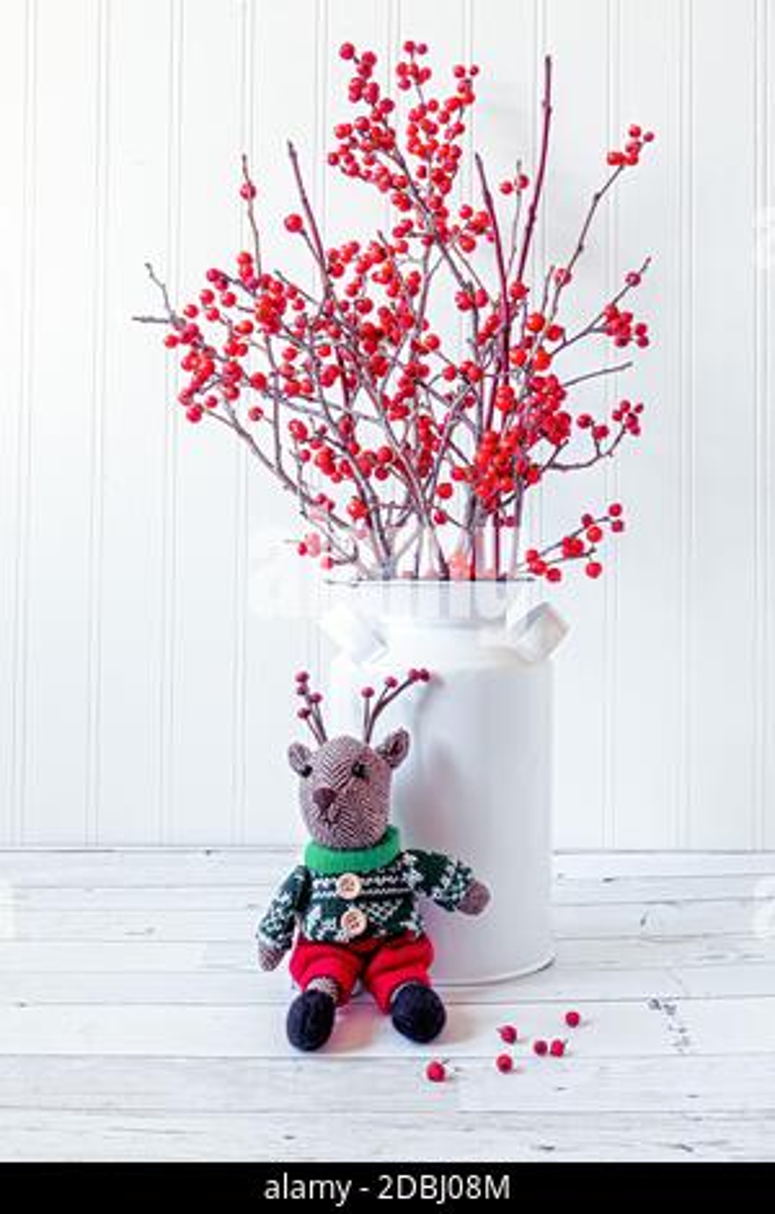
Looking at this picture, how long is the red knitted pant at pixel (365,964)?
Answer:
69 mm
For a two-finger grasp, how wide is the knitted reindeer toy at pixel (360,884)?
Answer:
98 mm
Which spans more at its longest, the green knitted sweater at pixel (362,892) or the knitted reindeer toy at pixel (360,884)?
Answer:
the knitted reindeer toy
